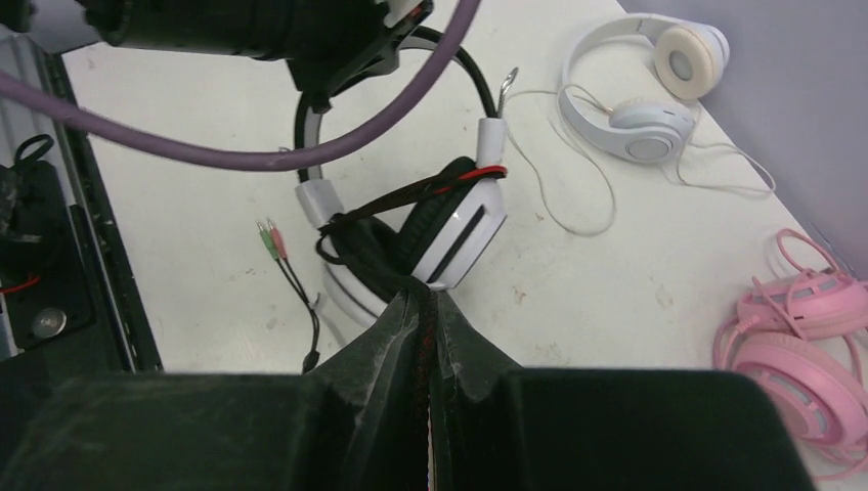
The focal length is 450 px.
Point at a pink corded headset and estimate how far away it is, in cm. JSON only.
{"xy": [799, 309], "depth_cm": 39.6}
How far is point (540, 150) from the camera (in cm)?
53.6
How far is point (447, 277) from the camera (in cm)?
29.8
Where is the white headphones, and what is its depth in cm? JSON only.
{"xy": [646, 132], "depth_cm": 47.8}
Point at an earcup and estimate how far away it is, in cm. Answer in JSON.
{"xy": [691, 50], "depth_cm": 51.8}
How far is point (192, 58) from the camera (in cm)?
55.2
